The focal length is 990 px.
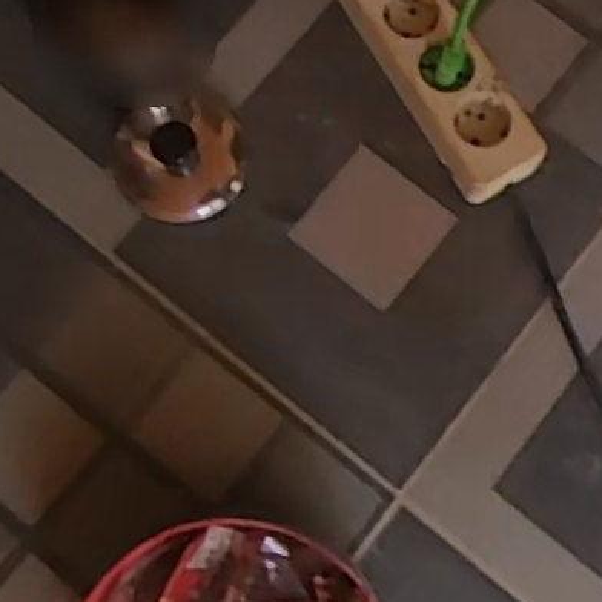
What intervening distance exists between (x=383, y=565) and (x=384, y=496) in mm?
41

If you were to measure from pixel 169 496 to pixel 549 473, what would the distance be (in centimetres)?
23.8

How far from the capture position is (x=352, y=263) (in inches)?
25.79

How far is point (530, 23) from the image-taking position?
26.79 inches

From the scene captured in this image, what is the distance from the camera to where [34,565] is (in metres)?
0.615

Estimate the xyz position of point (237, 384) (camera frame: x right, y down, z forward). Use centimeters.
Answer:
(-4.0, 5.3, 64.2)

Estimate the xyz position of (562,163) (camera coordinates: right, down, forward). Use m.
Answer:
(0.180, -0.094, 0.670)

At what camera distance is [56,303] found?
0.649 meters

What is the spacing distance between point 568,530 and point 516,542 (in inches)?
1.33

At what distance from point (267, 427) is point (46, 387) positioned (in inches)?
5.57

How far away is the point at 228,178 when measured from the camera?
27.22 inches

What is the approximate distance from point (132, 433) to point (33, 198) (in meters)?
0.169

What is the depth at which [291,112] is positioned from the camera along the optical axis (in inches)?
26.12

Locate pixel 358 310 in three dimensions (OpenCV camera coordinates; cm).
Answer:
(3.8, 0.6, 64.9)

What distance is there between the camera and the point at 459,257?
658mm

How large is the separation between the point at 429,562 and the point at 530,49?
351 millimetres

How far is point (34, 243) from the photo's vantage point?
0.656 m

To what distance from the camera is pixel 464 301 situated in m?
0.653
